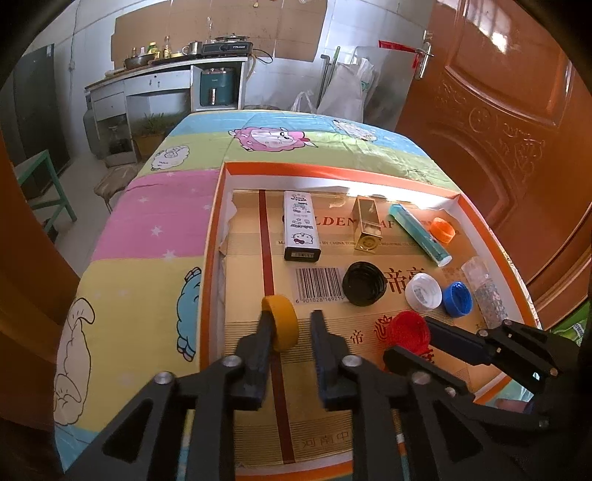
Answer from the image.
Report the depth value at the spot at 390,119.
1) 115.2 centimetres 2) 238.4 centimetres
1) 115.2 centimetres

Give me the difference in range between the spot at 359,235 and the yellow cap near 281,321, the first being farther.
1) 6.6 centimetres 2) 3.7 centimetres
1) 6.6 centimetres

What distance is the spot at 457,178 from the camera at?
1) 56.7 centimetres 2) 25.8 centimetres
1) 56.7 centimetres

